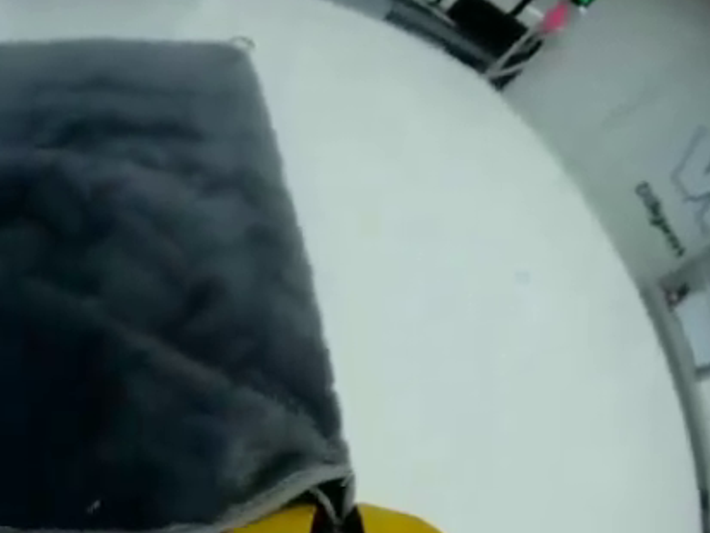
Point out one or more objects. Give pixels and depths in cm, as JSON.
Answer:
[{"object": "tabletop", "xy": [475, 305], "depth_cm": 21.9}]

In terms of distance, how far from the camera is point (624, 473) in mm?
231

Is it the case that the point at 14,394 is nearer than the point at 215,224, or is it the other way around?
the point at 14,394

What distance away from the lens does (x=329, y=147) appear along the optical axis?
0.24 m

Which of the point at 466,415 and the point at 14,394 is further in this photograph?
the point at 466,415

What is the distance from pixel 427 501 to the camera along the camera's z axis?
0.415ft

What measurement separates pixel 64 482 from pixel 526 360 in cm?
25.2

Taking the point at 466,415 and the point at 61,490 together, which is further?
the point at 466,415

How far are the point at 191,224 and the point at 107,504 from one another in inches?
4.28

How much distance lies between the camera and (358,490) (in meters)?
0.12

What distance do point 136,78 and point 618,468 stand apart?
471 millimetres

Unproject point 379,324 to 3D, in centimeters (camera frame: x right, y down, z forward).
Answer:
(1.1, 2.7, 16.8)

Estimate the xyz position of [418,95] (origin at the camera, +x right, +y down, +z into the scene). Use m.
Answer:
(0.082, -0.220, 0.425)

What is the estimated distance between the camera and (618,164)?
6.205ft

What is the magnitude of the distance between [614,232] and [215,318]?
8.472 feet

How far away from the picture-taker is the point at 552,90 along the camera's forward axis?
2.08m

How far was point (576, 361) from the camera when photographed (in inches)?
10.39

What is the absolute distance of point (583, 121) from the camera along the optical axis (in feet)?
6.54
